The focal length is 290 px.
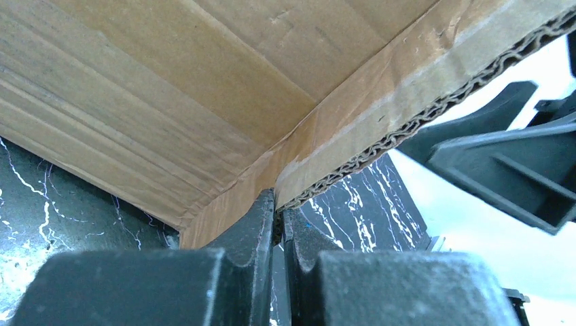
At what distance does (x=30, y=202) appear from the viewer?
0.211 meters

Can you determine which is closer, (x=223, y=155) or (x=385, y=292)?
(x=385, y=292)

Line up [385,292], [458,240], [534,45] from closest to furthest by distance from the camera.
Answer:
[385,292] < [534,45] < [458,240]

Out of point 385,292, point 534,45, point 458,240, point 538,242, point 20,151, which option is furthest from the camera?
point 458,240

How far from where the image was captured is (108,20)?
0.144 m

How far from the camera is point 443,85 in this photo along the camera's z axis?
0.094 metres

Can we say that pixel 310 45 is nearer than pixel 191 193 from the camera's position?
Yes

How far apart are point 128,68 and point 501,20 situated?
17.1cm

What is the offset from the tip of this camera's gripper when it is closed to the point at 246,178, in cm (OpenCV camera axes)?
(-2.0, -1.0, 3.5)

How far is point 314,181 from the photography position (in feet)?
0.396

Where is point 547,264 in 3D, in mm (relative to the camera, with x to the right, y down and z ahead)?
(528, 196, 577)

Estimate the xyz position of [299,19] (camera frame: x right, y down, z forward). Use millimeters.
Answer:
(8, -66, 132)

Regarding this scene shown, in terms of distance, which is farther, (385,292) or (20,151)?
(20,151)

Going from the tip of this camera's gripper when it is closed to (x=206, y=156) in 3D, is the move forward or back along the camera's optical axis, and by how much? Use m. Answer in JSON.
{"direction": "forward", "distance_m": 0.040}

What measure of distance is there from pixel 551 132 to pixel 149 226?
0.976 feet

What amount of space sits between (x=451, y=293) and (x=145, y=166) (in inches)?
8.19

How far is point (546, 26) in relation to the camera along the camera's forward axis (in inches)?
3.06

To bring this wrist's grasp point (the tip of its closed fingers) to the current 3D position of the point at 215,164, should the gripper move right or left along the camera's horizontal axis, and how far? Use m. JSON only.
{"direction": "left", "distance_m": 0.041}

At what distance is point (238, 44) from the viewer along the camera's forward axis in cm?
14.7

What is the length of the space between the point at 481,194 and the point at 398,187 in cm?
49.4

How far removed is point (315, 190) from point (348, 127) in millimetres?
30

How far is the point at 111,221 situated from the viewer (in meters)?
0.241

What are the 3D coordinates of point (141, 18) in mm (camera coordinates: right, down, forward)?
(-69, -72, 141)

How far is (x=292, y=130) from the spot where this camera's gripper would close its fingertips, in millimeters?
43

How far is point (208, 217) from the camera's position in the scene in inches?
8.07

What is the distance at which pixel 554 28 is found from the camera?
0.077 m

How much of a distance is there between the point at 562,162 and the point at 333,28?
15.8 cm
